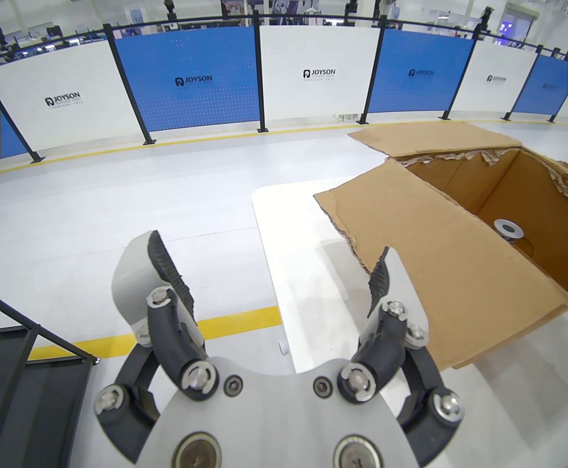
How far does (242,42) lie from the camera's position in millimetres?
2107

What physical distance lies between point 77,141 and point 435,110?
15.895ft

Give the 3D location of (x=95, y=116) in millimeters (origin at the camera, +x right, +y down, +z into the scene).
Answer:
(-2017, -1374, 2238)

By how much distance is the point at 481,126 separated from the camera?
9.377 feet

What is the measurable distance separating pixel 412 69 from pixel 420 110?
607 mm

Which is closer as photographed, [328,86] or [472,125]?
[472,125]

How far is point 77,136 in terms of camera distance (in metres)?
2.320

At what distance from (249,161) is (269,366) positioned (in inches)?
72.47

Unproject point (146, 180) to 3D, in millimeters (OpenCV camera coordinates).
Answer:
(-1181, -540, 1904)

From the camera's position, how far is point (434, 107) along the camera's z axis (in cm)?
296.4

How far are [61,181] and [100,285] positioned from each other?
159.0 centimetres

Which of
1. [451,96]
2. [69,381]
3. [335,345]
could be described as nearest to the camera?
[335,345]

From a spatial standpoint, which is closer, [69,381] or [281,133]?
[69,381]

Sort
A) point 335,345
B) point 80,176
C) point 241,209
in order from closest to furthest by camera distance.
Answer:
point 335,345
point 241,209
point 80,176

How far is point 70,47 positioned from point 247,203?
237.5 centimetres

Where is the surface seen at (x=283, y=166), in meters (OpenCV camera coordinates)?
(0.078, -0.710, 2.071)

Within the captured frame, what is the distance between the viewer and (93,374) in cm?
82.1

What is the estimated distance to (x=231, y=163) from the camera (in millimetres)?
2114

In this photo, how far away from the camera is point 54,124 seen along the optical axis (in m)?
2.174

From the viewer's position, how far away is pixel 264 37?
211.2cm

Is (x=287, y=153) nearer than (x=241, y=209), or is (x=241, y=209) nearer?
(x=241, y=209)

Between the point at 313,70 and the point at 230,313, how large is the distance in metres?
2.798

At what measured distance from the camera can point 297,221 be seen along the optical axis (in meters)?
0.436
